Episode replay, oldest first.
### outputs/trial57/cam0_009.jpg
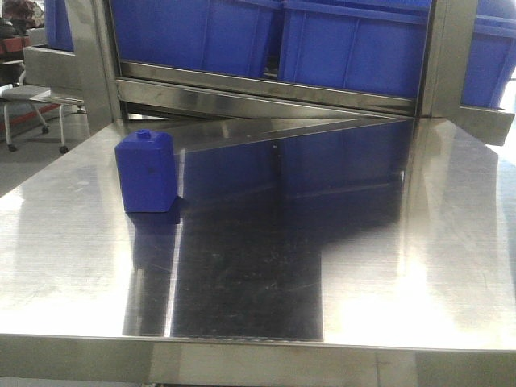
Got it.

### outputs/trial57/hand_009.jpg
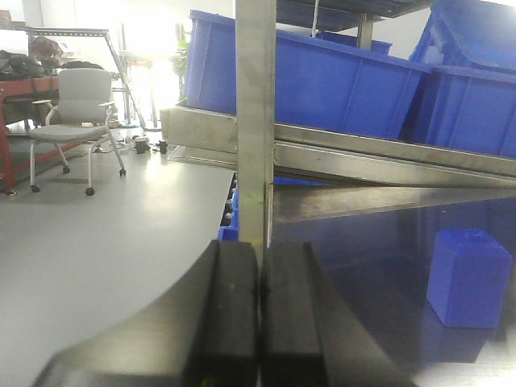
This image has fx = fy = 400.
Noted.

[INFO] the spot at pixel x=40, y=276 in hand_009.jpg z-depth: 166 cm
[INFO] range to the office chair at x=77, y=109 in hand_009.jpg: 283 cm
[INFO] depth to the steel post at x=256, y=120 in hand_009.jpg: 66 cm
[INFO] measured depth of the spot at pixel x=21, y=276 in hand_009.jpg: 165 cm
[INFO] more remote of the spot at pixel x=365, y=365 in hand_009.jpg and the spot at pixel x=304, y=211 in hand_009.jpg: the spot at pixel x=304, y=211 in hand_009.jpg
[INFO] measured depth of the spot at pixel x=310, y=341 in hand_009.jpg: 7 cm
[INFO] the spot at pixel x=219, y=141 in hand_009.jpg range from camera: 71 cm
